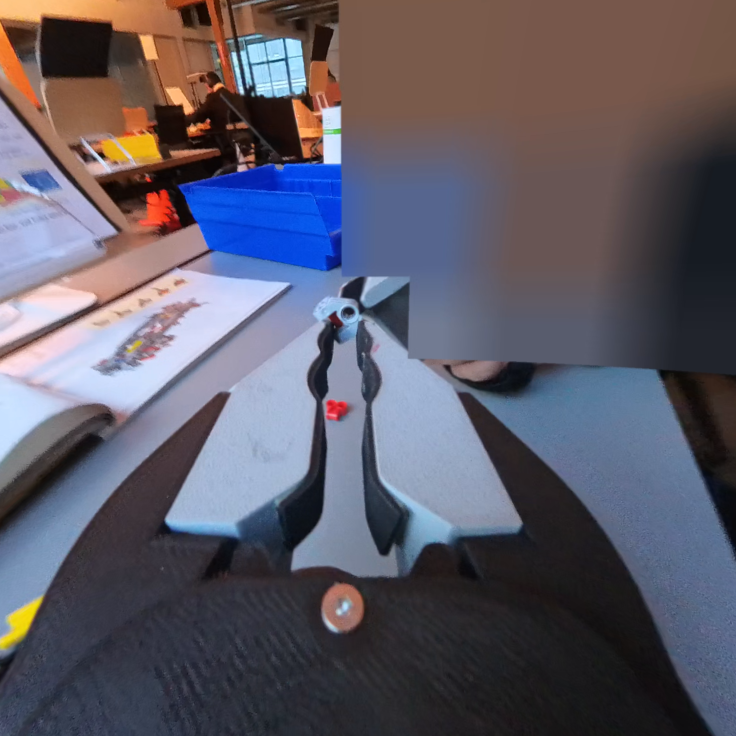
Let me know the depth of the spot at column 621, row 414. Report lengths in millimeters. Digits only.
249
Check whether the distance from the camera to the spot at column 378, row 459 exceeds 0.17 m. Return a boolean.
false
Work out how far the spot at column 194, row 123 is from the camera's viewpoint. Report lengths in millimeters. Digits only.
4035
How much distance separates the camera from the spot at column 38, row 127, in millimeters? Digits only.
395
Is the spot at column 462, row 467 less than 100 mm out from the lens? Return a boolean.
true
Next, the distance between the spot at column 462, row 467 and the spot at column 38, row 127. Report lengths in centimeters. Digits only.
60.8
